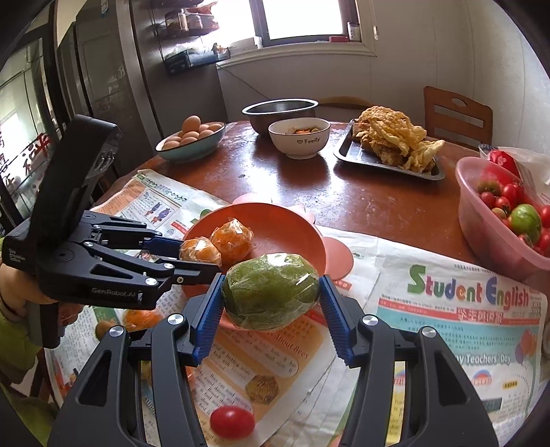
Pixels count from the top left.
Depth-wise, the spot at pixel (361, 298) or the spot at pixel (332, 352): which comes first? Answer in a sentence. The spot at pixel (361, 298) and the spot at pixel (332, 352) differ in depth, and the closer of them is the spot at pixel (332, 352).
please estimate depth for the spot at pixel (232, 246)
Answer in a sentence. The photo places the spot at pixel (232, 246) at a depth of 7.6 inches.
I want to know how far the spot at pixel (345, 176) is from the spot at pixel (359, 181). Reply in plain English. Straight-line distance, the spot at pixel (345, 176) to the spot at pixel (359, 181): 0.9 inches.
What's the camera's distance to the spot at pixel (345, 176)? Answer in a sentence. The z-distance from the camera to the spot at pixel (345, 176) is 12.3 inches.
